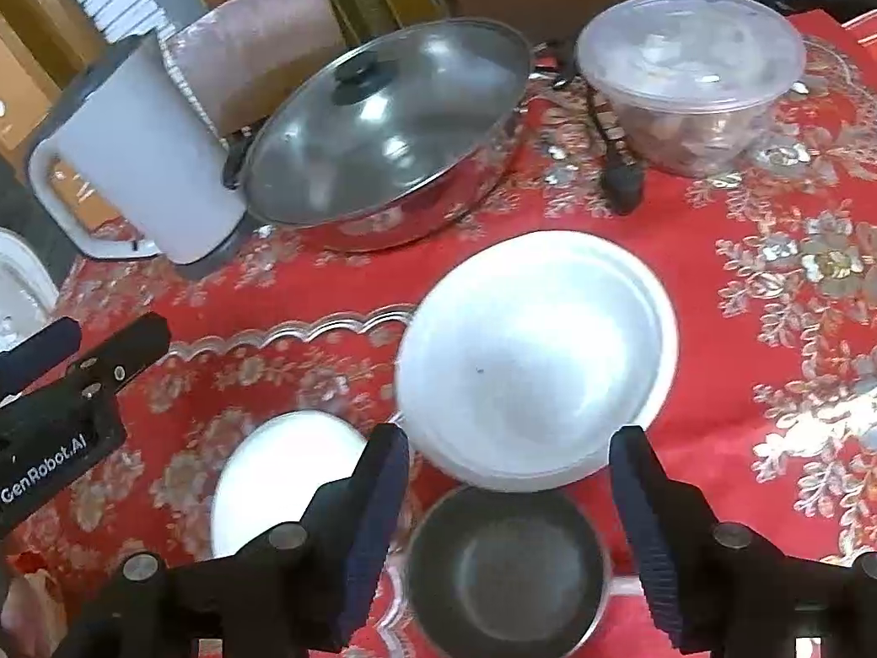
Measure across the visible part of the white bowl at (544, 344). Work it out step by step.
Actual size ≈ 15.3 cm
Opposite edges: (430, 459), (641, 262)
Apparent size = √((641 − 430)² + (459 − 262)²) = 289 px
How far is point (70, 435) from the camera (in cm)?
10.5
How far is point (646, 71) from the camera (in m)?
0.319
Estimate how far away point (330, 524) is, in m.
0.079
